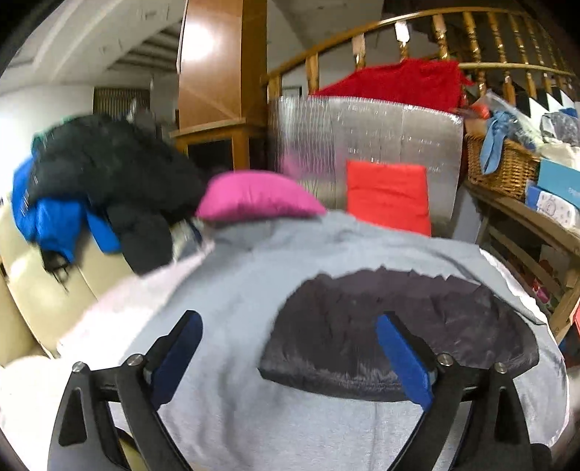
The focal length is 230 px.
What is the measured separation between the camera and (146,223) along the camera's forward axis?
0.53 meters

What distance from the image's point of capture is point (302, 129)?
3.429 ft

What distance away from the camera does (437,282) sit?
0.43 meters

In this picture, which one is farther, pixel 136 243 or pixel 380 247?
pixel 380 247

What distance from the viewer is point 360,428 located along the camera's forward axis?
206 millimetres

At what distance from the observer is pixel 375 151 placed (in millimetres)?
1001

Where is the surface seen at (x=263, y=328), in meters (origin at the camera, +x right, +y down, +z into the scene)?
(-0.049, 0.172, 0.390)

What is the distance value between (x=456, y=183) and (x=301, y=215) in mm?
846

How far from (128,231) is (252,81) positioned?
92.2cm

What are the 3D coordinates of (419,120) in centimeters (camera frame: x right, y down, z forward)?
(62.5, -57.0, 86.1)

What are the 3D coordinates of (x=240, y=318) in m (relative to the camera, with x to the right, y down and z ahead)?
(-0.098, 0.163, 0.413)

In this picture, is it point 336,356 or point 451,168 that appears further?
point 451,168

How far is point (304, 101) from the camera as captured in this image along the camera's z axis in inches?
38.36

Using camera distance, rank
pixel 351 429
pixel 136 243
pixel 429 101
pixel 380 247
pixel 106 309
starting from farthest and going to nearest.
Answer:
1. pixel 429 101
2. pixel 380 247
3. pixel 136 243
4. pixel 106 309
5. pixel 351 429

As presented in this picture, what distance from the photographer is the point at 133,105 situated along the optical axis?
2.90 m

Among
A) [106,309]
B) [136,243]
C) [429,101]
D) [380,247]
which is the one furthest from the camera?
[429,101]

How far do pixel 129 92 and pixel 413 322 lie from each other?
543.5cm

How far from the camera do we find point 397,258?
1.998 ft

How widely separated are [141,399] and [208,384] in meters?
0.30

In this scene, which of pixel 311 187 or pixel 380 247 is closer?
pixel 380 247

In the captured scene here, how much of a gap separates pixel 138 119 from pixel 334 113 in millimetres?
3928

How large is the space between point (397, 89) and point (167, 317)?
128.0cm

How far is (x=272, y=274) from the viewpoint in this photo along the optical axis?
56.8 centimetres
